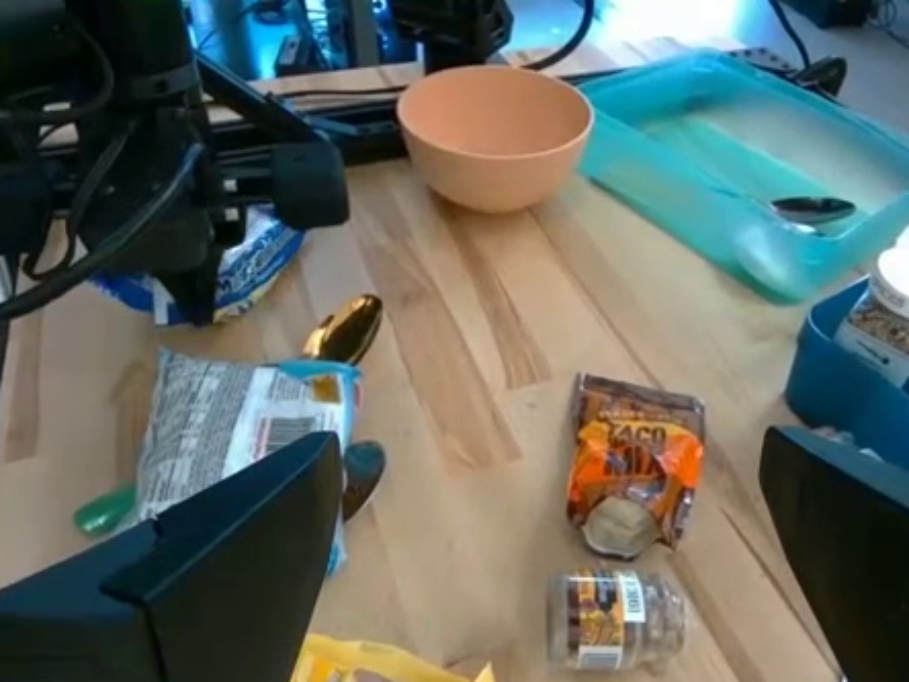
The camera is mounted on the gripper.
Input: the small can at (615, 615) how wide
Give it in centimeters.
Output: around 3.9 cm
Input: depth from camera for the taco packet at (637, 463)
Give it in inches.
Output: around 13.7 in
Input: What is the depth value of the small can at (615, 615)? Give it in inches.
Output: around 10.9 in
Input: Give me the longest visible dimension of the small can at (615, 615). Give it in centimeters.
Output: around 5.7 cm
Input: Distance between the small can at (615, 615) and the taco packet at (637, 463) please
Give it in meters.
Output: around 0.091 m
